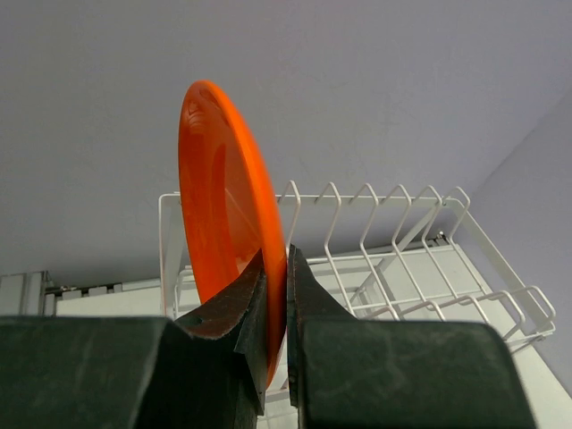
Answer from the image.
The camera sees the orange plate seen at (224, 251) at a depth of 22 centimetres.
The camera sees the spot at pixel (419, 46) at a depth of 36 centimetres.
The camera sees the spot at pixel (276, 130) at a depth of 39 centimetres.
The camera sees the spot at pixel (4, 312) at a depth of 39 centimetres.
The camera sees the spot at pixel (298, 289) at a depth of 10 centimetres.
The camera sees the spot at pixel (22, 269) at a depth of 42 centimetres.
